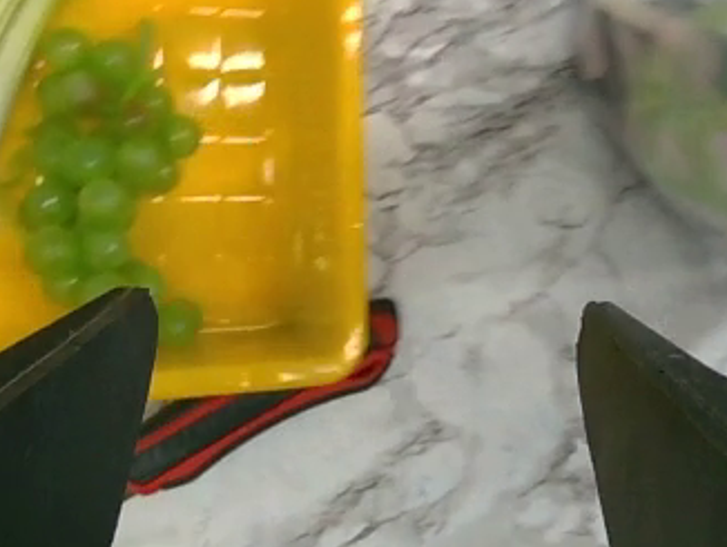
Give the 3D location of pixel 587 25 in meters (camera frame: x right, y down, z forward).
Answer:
(0.121, -0.134, 0.460)

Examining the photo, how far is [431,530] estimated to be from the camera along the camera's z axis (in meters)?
0.452

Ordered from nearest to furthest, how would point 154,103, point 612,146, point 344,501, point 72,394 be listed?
point 72,394 < point 154,103 < point 344,501 < point 612,146

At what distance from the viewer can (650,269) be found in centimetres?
49.3

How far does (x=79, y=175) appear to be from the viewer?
1.093 feet

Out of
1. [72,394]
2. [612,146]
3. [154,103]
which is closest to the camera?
[72,394]

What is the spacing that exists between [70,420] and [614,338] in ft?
0.246

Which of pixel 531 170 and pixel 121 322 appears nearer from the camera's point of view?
pixel 121 322

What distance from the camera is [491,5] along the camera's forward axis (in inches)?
17.49

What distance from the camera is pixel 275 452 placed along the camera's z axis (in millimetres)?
418

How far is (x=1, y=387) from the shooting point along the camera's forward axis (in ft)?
0.333

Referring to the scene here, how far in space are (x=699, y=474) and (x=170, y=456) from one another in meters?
0.321

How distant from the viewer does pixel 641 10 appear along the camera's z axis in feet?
1.323

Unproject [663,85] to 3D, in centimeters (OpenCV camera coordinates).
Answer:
(13.5, -8.4, 38.2)

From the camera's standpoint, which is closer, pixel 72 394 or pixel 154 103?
pixel 72 394

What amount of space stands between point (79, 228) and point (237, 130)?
0.307 feet

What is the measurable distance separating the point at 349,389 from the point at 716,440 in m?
0.332

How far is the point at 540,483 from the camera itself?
1.556ft

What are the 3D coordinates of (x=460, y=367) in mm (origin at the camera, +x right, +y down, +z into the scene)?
(50, 47, 452)

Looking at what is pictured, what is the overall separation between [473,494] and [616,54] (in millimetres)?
236

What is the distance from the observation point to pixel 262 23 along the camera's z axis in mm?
398

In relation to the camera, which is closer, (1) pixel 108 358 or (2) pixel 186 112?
(1) pixel 108 358

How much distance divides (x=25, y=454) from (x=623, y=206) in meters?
0.428
